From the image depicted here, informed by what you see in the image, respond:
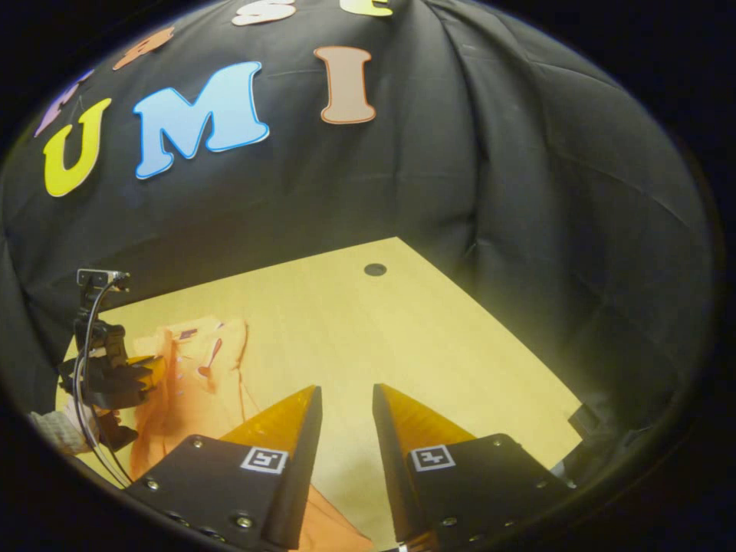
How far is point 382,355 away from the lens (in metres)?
0.383

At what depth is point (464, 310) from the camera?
0.463 meters

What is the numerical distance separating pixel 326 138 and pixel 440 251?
52.3 cm

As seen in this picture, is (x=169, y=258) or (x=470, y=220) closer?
(x=169, y=258)

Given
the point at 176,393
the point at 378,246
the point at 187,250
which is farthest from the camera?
the point at 378,246

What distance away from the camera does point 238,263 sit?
618 mm

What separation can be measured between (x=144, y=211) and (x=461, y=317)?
803 millimetres

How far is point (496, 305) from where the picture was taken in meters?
0.680

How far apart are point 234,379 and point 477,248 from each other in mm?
742

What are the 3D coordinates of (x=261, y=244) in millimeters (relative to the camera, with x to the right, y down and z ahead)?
(-289, -100, 620)

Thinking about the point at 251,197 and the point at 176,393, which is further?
the point at 251,197

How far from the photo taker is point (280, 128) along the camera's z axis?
475 mm

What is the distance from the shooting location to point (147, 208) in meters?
0.419

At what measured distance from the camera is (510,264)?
61.5 cm

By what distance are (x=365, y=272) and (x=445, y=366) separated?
334 mm

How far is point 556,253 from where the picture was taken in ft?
1.591

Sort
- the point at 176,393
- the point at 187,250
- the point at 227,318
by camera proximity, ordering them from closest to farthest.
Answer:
the point at 176,393 < the point at 227,318 < the point at 187,250

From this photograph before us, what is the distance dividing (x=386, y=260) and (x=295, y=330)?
329 millimetres

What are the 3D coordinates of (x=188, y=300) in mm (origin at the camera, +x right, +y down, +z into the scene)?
(-478, 73, 529)

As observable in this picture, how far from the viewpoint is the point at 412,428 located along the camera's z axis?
91 millimetres

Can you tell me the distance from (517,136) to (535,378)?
0.625 meters

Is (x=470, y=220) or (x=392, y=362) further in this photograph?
(x=470, y=220)

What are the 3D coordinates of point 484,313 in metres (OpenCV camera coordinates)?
(0.233, 0.081, 0.447)
